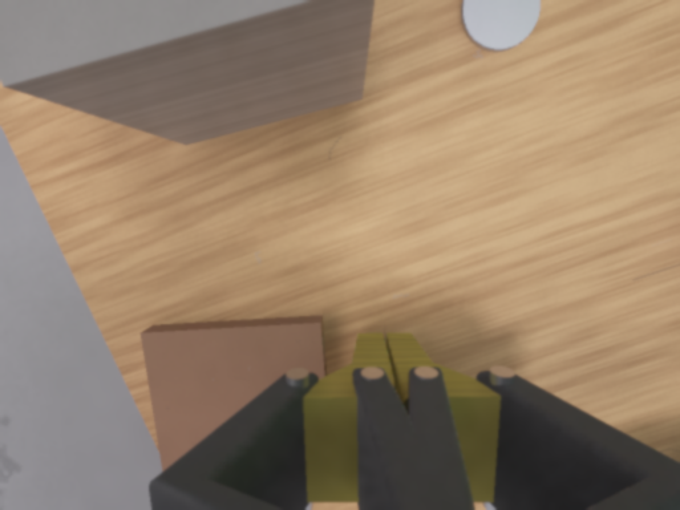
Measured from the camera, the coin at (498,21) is 8.8 centimeters away.
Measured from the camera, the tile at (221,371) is 9.9 centimeters away.
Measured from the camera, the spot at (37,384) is 10.9 centimeters away.
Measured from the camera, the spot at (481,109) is 9.3 centimeters away.
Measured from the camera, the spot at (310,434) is 7.2 centimeters away.
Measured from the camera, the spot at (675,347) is 10.1 centimeters away.
